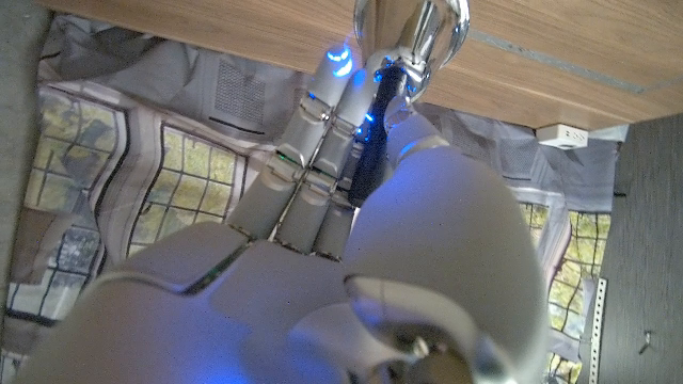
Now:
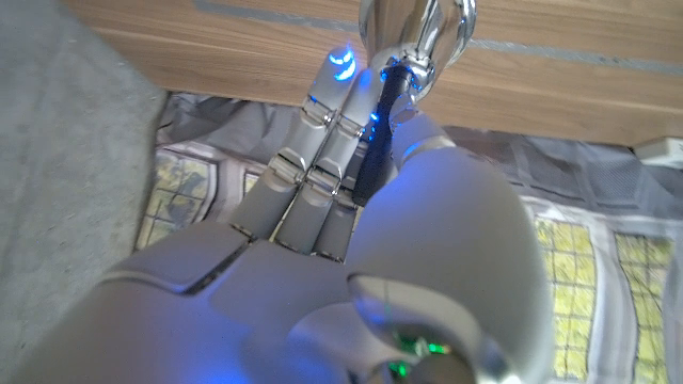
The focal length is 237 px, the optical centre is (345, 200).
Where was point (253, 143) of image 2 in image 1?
[172, 91]
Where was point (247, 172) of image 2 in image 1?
[164, 124]
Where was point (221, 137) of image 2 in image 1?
[129, 79]
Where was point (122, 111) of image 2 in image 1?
out of view
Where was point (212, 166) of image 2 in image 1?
[120, 115]
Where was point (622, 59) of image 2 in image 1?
[525, 49]
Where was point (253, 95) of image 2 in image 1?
[170, 32]
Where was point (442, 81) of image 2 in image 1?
hidden
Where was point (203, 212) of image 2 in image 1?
[111, 168]
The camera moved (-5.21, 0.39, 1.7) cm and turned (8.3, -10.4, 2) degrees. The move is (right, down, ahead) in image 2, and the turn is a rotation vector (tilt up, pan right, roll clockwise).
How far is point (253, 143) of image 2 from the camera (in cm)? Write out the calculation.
In image 1: (172, 91)
Lens distortion: small, but non-square pixels can throw off triangulation
Depth by eye ≈ 58.4 cm
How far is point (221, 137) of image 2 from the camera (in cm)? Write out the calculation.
In image 1: (129, 79)
Lens distortion: small, but non-square pixels can throw off triangulation
Depth by eye ≈ 55.0 cm
